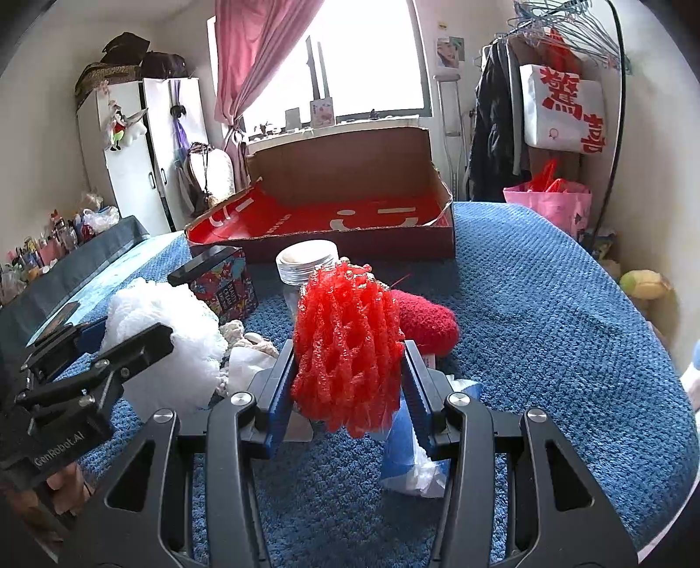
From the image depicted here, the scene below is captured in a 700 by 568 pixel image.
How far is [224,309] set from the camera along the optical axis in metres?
0.223

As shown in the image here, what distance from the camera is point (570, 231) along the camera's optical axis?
657 millimetres

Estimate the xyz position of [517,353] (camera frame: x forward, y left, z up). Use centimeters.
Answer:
(16.1, -12.2, -5.4)

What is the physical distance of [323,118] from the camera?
5.824 feet

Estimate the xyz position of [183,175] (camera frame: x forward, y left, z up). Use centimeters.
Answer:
(158.6, 119.0, 74.5)

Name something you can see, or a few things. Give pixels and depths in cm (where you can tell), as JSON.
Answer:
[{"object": "bedspread", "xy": [546, 328], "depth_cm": 17.2}, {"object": "blue-white plastic packet", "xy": [411, 455], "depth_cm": 10.6}, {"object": "red foam net", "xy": [347, 344]}, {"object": "red plush heart", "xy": [426, 321], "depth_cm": 17.1}, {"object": "black patterned box", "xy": [220, 279], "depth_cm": 21.5}]

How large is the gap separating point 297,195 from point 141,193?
1574 millimetres

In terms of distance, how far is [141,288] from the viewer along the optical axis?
0.426 ft

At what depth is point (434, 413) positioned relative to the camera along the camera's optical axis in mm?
69

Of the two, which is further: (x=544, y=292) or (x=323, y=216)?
(x=323, y=216)

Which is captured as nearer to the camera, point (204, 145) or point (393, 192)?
point (393, 192)

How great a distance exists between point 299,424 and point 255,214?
0.426m

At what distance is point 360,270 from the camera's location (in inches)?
4.61

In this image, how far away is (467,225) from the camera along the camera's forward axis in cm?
36.1

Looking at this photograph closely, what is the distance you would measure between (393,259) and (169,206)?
1922 mm

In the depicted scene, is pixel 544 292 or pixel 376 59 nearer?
pixel 544 292

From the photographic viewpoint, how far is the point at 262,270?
0.322 meters

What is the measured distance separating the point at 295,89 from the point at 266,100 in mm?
273
